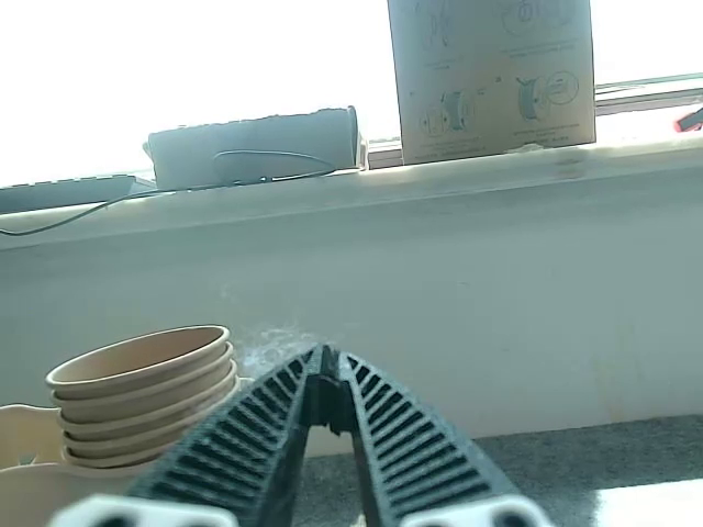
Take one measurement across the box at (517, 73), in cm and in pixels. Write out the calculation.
Actual size ≈ 18.0 cm
Edge pixels: (397, 82), (593, 69)
Size in the image = √((593 - 397)² + (82 - 69)²) = 196 px
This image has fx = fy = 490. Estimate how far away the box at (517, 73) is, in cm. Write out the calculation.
Distance = focal length · actual size / size in the image = 490 · 18.0 / 196 = 45.0 cm
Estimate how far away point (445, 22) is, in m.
0.461
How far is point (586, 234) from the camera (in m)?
0.465
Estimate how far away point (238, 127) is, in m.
0.447
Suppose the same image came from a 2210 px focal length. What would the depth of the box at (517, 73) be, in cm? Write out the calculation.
Distance = focal length · actual size / size in the image = 2210 · 18.0 / 196 = 203.0 cm
